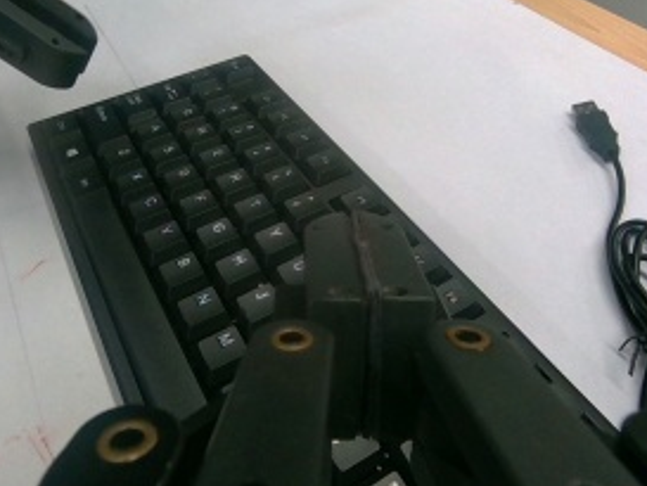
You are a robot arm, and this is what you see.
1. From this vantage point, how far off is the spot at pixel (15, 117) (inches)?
11.0 in
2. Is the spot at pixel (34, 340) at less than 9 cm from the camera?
no
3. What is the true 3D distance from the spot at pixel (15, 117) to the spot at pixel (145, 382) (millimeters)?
198 mm
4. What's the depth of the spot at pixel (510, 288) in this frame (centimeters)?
22.0 cm
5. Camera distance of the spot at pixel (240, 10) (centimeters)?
36.7 cm
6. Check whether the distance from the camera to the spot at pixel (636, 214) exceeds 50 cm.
no
